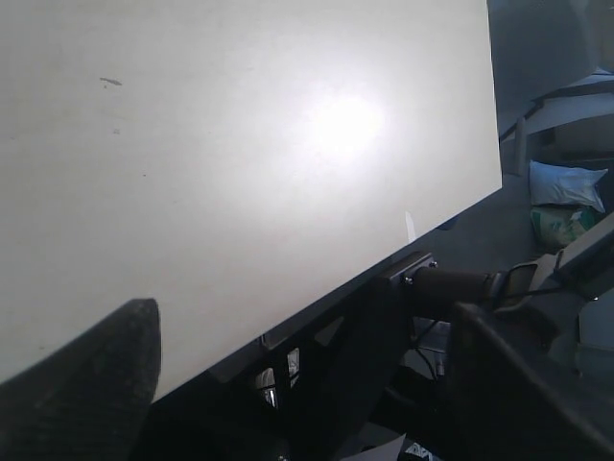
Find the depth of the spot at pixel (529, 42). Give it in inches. About 67.8 inches.
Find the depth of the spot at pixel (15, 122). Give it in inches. About 10.4 inches.
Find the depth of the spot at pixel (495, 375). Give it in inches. About 3.7 inches.
